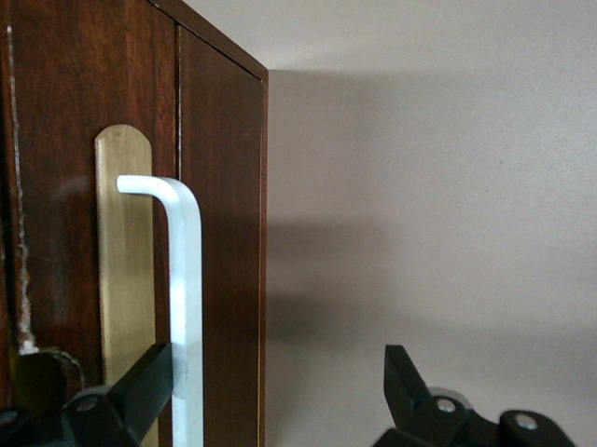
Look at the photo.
1. Of the spot at (x=34, y=194) and the handle at pixel (x=186, y=298), which lies nearer to the camera? Answer in a sentence.
Weighing the spot at (x=34, y=194) against the handle at pixel (x=186, y=298) for camera distance, the nearer is the spot at (x=34, y=194).
2. Given 15 cm, is the spot at (x=562, y=121) nearer the camera than that?
no
3. If I'm looking through this camera, how far away is the spot at (x=573, y=47) (centimetres)? Answer in a sentence.
The z-distance from the camera to the spot at (x=573, y=47) is 22.2 cm.
4. Checking: how far is the spot at (x=147, y=269) from my camera right now (centimetres)? Tell me briefly.
The spot at (x=147, y=269) is at a depth of 16.5 cm.
